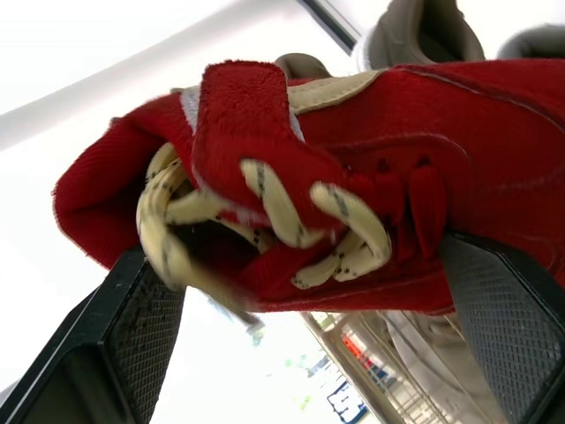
A string stretched from the spot at (x=523, y=246) to the spot at (x=439, y=133) would measure 3.9 cm.
A string stretched from the spot at (x=350, y=159) to the spot at (x=481, y=204) would measure 3.7 cm.
In this image, the depth of the spot at (x=523, y=246) is roughly 9.5 cm.
